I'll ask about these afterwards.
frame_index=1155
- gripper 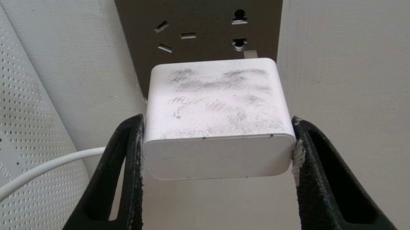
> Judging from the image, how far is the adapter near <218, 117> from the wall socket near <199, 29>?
3.0 inches
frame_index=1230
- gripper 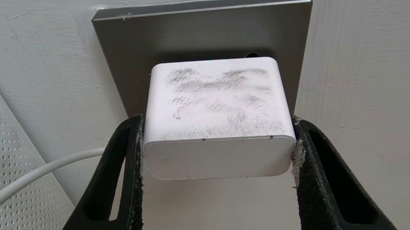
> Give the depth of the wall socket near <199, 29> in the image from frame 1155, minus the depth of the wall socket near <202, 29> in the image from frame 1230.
1.8 inches
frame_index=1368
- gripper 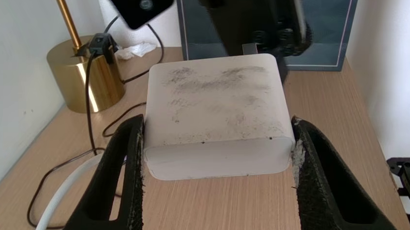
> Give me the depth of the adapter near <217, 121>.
4.9 inches
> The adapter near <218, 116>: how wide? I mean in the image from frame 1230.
2.2 inches
